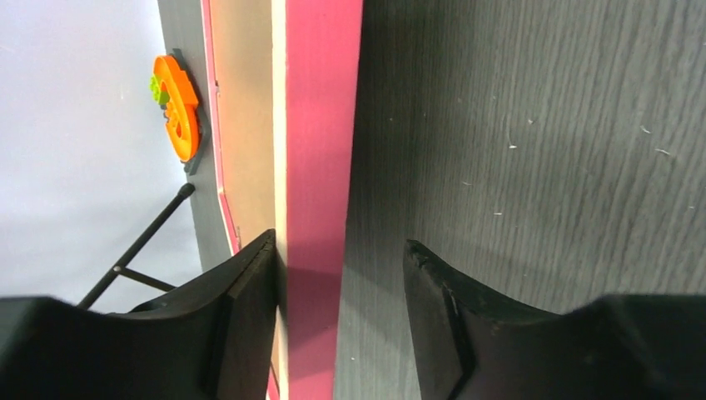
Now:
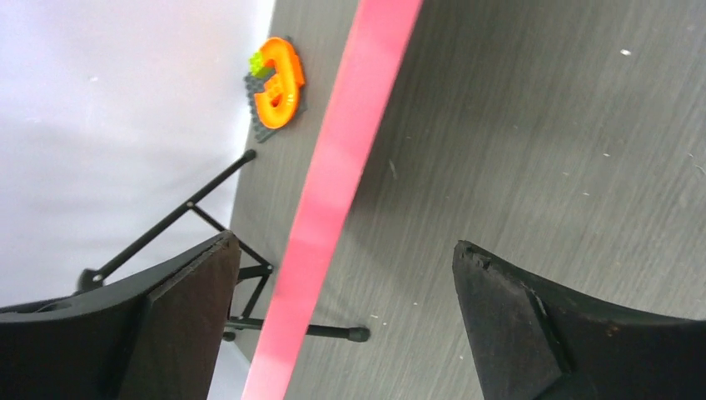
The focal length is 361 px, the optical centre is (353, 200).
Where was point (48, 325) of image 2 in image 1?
on the gripper
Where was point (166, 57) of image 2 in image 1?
[56, 111]
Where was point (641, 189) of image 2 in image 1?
[579, 204]
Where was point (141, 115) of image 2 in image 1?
[52, 180]
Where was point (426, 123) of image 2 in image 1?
hidden
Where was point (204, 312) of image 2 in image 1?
on the gripper
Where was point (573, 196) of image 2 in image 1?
[484, 220]
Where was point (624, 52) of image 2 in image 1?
out of view
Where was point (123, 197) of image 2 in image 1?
[69, 267]
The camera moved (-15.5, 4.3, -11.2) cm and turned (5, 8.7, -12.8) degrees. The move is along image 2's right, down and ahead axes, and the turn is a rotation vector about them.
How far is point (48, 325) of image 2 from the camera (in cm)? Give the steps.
Same point in image 1: it moves with the camera, so can't triangulate
Depth by eye ≈ 5.5 cm
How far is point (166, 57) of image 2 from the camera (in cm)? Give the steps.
Same point in image 1: (56, 111)
Lens distortion: small
With the camera's turn undone = (56, 111) rotated by (-5, -8.7, 12.8) degrees = (-10, 56)
Shift in x = -10 - 166 = -176 px
Pixels from centre = -10 - 353 = -363 px
Depth = (focal length * move right - pixels from centre * move ahead) / shift = (361 * (-15.5) - (-363) * (-11.2)) / (-176) = (-5595.5 - 4065.6) / (-176) = -9661.1 / (-176) = 54.9 cm
